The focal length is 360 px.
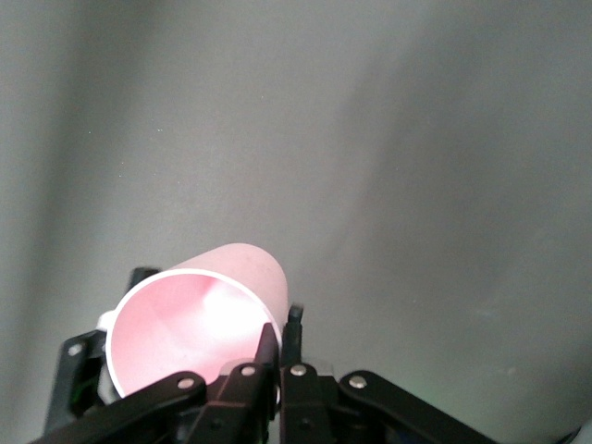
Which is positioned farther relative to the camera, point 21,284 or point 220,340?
point 21,284

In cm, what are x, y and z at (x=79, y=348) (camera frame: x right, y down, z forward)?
(-16.0, 9.1, 25.9)

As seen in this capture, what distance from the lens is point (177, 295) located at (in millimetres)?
205

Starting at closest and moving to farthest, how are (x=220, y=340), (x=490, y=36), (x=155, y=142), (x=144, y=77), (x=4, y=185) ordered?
1. (x=220, y=340)
2. (x=490, y=36)
3. (x=144, y=77)
4. (x=155, y=142)
5. (x=4, y=185)

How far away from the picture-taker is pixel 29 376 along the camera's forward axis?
735 mm

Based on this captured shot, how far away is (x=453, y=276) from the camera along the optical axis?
1.922 ft

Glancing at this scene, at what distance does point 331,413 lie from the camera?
0.108m

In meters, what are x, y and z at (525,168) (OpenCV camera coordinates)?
(0.327, -0.079, 0.510)

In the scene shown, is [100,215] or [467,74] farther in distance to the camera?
[100,215]

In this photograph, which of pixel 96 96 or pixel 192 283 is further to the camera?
pixel 96 96

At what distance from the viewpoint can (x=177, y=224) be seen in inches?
22.67

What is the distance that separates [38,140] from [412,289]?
632mm

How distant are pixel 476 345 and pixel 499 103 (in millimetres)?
411

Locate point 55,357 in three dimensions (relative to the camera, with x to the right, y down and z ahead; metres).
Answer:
(-0.487, 0.269, 0.712)

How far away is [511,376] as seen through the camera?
65.5 centimetres

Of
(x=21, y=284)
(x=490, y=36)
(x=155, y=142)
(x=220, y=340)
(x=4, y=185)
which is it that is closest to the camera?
(x=220, y=340)

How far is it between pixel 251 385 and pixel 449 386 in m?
0.687

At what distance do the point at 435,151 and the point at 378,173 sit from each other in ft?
0.277

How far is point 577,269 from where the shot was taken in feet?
1.846

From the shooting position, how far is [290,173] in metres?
0.534

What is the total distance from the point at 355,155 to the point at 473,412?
0.564m

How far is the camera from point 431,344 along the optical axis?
0.637 metres

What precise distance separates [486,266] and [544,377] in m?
0.271
